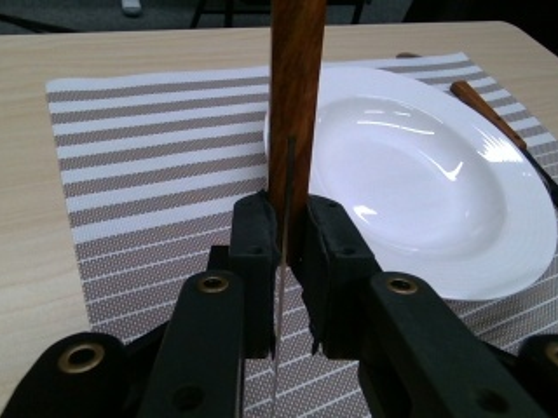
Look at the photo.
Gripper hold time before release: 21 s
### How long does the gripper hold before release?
21 s

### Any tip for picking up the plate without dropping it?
Grip it firmly by the rim and keep it level, since the glazed surface looks smooth and could slip.

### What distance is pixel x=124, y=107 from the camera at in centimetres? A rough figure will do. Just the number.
28

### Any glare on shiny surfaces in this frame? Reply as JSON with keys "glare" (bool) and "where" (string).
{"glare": true, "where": "white plate"}

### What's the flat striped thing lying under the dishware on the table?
It's a placemat with grey-brown and white stripes.

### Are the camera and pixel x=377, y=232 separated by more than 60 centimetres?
No.

